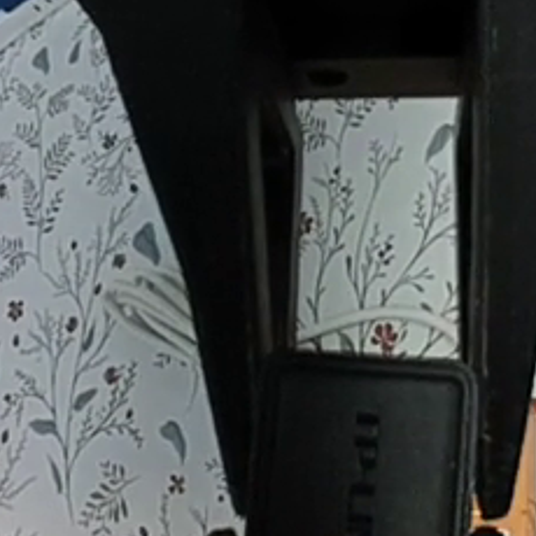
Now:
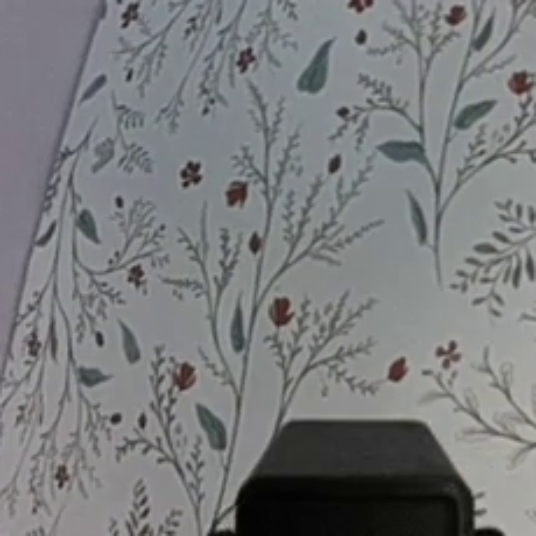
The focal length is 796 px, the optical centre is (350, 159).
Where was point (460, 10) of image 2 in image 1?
[74, 320]
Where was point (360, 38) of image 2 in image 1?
[15, 341]
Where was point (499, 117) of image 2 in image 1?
[99, 401]
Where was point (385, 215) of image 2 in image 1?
[36, 473]
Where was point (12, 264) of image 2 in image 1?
out of view
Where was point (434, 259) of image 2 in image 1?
[67, 504]
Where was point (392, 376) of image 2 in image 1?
out of view
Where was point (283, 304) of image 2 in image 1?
out of view
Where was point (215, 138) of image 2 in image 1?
out of view
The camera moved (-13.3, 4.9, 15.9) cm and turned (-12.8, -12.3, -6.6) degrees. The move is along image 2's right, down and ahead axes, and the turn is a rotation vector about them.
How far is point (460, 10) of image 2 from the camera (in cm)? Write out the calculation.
In image 1: (74, 320)
Lens distortion: too large to triangulate
Depth ≈ 39.0 cm
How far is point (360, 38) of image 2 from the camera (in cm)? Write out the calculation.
In image 1: (15, 341)
Lens distortion: too large to triangulate
Depth ≈ 42.1 cm
